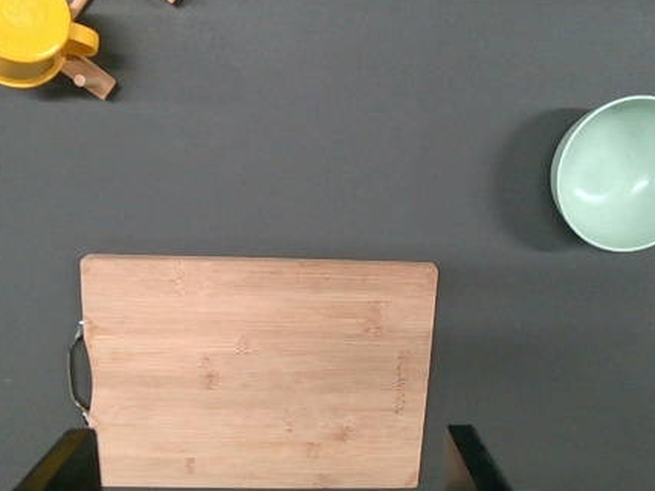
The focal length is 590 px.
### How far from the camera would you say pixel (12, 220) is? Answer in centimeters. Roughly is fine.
53

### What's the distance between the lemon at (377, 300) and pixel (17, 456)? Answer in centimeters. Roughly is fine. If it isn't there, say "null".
null

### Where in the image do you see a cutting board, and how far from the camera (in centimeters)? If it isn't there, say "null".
(258, 372), 57 cm

